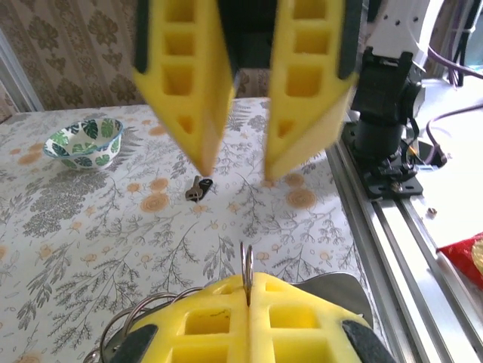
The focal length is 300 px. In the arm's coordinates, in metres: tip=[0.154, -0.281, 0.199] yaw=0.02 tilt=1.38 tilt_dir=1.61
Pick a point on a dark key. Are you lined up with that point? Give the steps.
Dark key: at (198, 187)
Where the gripper would land if lowered vertically: below the image
Offset right in the image ≈ -0.088 m
Offset up in the image ≈ 0.280 m
Image right, in the arm's axes = (cos(yaw), sin(yaw)) = (cos(0.02), sin(0.02)) = (1.000, 0.020)
Image up, in the arm's axes = (-sin(yaw), cos(yaw)) = (-0.020, 1.000)
Move = offset right × image right + offset up × image up = -0.088 × (1.000, 0.020) + 0.280 × (-0.020, 1.000) = (-0.094, 0.278) m
Target = tip + move = (0.154, -0.281) + (-0.094, 0.278) = (0.060, -0.003) m
Length of the move = √((-0.094)² + 0.278²) = 0.293 m
Lined up (within 0.02 m)? 0.293 ≥ 0.02, so no
